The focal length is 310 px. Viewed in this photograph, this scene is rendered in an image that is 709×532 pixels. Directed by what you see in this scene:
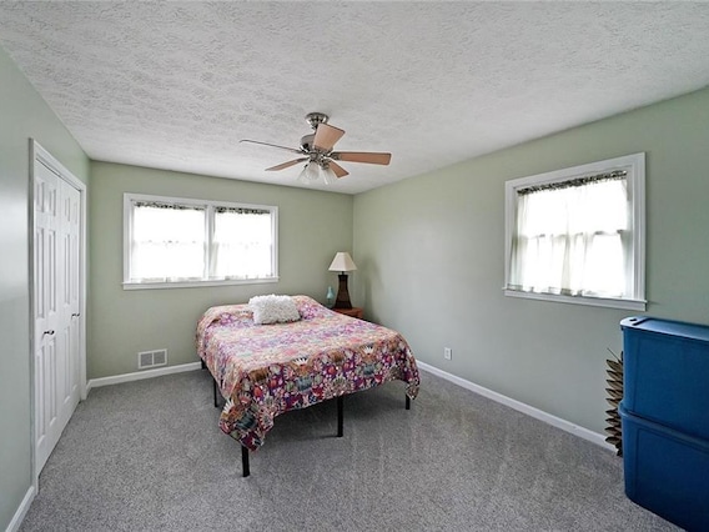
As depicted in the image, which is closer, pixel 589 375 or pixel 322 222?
pixel 589 375

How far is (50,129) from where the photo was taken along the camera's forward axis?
7.01 feet

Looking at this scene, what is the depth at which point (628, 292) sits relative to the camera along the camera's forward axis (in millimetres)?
2423

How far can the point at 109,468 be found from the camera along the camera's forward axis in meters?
2.07

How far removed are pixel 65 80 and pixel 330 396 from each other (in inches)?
108

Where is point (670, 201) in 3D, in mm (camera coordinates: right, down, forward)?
(2136, -435, 2215)

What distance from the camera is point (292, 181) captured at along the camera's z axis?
14.1 feet

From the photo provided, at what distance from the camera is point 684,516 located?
1786mm

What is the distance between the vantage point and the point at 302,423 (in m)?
2.71

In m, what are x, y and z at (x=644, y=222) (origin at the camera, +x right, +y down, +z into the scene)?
(2.06, -0.31, 2.32)

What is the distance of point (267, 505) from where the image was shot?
1.82 m

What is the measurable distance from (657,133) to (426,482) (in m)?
2.84

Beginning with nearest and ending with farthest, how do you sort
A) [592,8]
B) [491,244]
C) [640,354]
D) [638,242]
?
[592,8] → [640,354] → [638,242] → [491,244]

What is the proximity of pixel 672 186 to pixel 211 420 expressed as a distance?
3945mm

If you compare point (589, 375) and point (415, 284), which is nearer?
point (589, 375)

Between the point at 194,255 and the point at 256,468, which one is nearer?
the point at 256,468

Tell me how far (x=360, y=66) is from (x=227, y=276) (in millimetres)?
3211

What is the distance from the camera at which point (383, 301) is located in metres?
4.71

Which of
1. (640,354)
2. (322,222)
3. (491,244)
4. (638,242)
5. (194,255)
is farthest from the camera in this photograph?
(322,222)

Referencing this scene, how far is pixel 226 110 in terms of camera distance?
2251mm

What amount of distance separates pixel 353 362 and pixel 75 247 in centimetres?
279

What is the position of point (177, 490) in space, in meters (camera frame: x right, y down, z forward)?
(-1.11, 1.40, 1.91)

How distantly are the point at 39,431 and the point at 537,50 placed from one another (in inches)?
148
